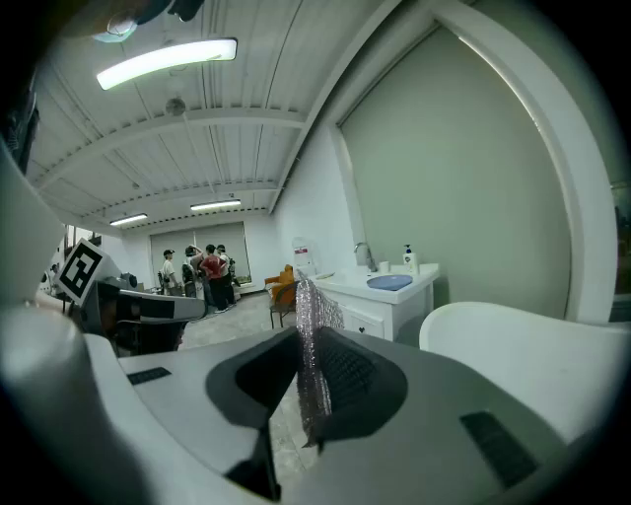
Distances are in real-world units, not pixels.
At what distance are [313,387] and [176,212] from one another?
516.7 cm

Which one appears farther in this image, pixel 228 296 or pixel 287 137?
pixel 228 296

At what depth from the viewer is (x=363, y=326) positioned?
2.485 ft

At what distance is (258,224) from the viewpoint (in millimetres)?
4406

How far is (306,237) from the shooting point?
2.588m

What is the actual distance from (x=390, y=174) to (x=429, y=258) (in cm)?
77.5

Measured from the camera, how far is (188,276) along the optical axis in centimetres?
274.0

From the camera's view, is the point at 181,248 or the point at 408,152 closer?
the point at 408,152

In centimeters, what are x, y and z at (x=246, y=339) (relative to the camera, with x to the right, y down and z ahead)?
(-4.3, 5.8, 8.6)

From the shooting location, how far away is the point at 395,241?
1188 millimetres

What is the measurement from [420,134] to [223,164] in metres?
2.991

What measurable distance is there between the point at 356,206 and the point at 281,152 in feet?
6.324

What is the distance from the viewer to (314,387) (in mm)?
92

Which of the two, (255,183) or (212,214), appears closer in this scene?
(255,183)

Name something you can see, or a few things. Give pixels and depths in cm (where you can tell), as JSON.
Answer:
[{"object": "silvery mesh scrubber", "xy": [314, 347]}, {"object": "plate", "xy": [390, 282], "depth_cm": 81.4}]

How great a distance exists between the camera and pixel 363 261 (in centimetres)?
148.8

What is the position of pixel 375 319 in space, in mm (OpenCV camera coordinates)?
(304, 325, 659)

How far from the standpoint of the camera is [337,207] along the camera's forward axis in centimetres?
164.8
